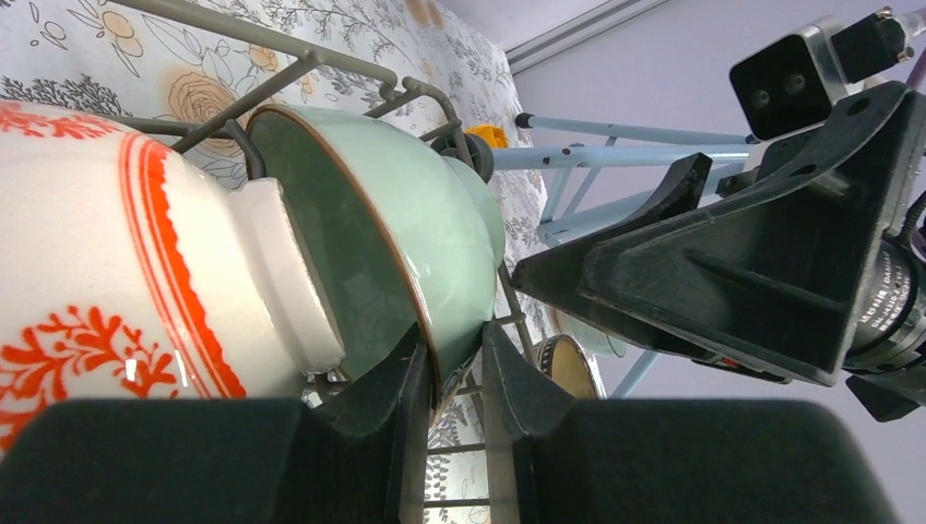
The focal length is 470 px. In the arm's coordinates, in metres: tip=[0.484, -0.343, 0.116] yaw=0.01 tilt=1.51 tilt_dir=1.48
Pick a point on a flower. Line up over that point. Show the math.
Flower: pixel (261, 62)
Spot straight below the gripper: (255, 381)
Gap right in the image: about -0.047 m
Gap up in the image: about 0.155 m
Image right, in the arm's axes = (cos(yaw), sin(yaw)) = (cos(0.01), sin(0.01)) = (1.000, 0.010)
Image up, in the arm's axes = (-sin(yaw), cos(yaw)) = (-0.010, 1.000)
Move = gap right * image right + gap up * image up = -0.047 * (1.000, 0.010) + 0.155 * (-0.010, 1.000) = (-0.049, 0.155) m
Target = tip + move = (0.484, -0.343) + (-0.049, 0.155) = (0.435, -0.188) m
Length of the move = sqrt((-0.049)^2 + 0.155^2) = 0.163 m
Lined up to begin with (within 0.02 m)? 0.163 >= 0.02, so no
